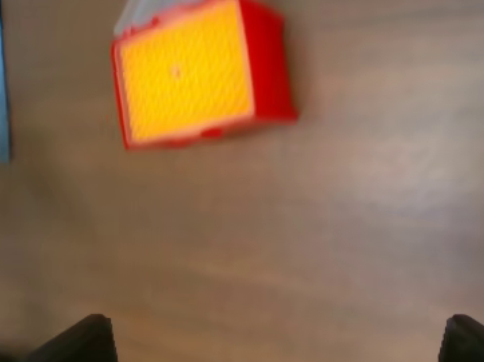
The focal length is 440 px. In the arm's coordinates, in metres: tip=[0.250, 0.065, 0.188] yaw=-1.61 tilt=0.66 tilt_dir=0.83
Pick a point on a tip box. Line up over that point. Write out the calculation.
Tip box: pixel (202, 71)
Going straight down, the gripper lands at: (447, 214)
Gap right in the picture ≈ -0.152 m
Gap up in the picture ≈ 0.089 m
Picture right, in the arm's axes = (cos(yaw), sin(yaw)) = (cos(-1.61), sin(-1.61)) = (-0.039, -0.999)
Picture up, in the arm's axes = (-sin(yaw), cos(yaw)) = (0.999, -0.039)
Move = gap right * picture right + gap up * picture up = -0.152 * (-0.039, -0.999) + 0.089 * (0.999, -0.039) = (0.095, 0.148) m
New position = tip + move = (0.250, 0.065) + (0.095, 0.148) = (0.345, 0.213) m
Length of the move = sqrt(0.095^2 + 0.148^2) = 0.176 m
Lined up to begin with (within 0.02 m)? 0.176 >= 0.02, so no
